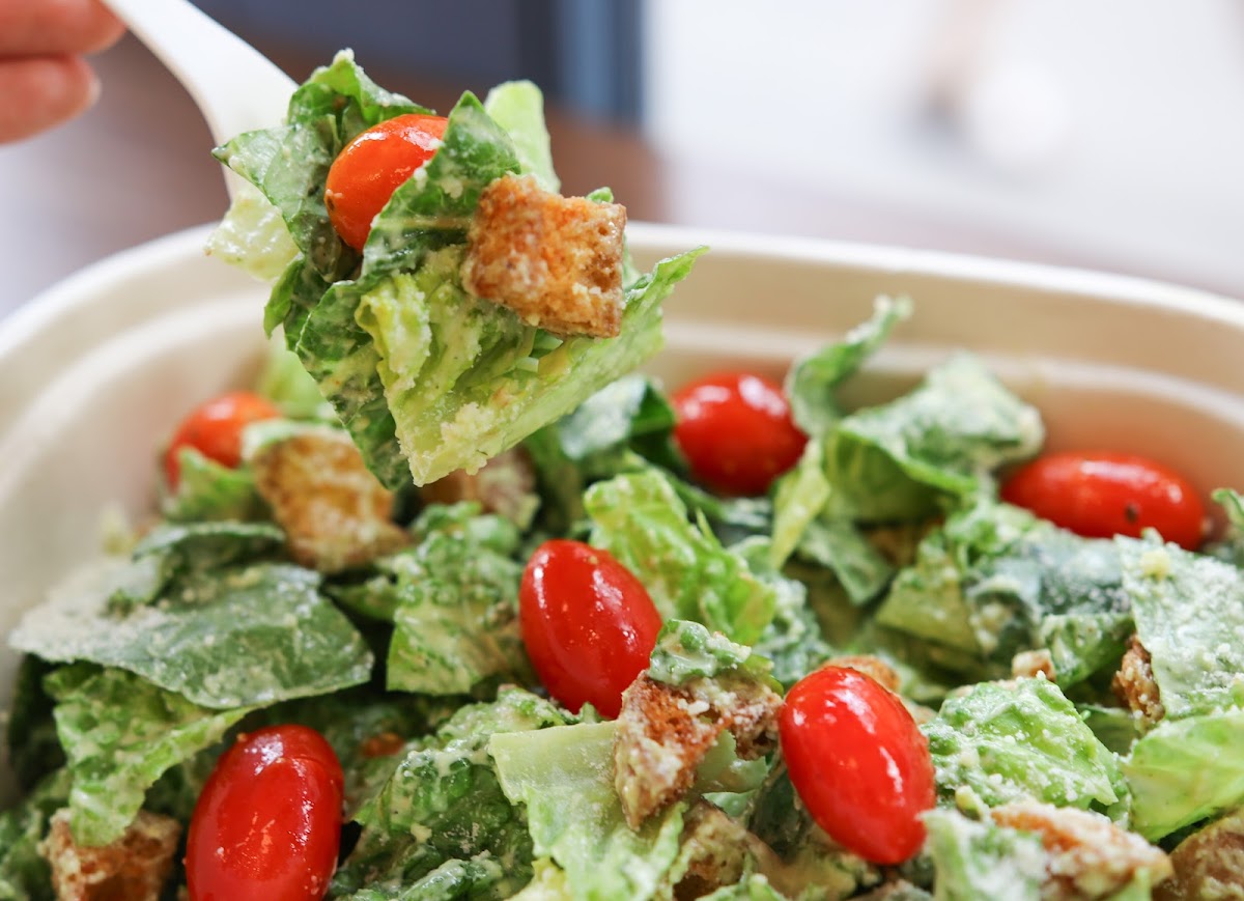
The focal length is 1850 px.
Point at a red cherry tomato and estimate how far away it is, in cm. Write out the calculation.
Location: (857, 763)
Edges: (813, 673), (904, 857)
Size in the image = √((904 − 813)² + (857 − 673)²) = 205 px
Actual size ≈ 2.6 cm
Distance = focal length × actual size / size in the image = 1850 × 2.6 / 205 = 23.5 cm
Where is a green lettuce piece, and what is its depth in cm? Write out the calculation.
Location: (206, 634)
Edges: (23, 621), (366, 646)
Size in the image = √((366 − 23)² + (646 − 621)²) = 344 px
Actual size ≈ 5.4 cm
Distance = focal length × actual size / size in the image = 1850 × 5.4 / 344 = 29.0 cm
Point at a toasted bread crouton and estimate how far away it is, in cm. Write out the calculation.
Location: (547, 256)
Edges: (477, 206), (621, 309)
Size in the image = √((621 − 477)² + (309 − 206)²) = 177 px
Actual size ≈ 2.3 cm
Distance = focal length × actual size / size in the image = 1850 × 2.3 / 177 = 24.0 cm
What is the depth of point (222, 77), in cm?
28.0
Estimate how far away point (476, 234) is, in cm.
24.6
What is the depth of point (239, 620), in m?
0.29
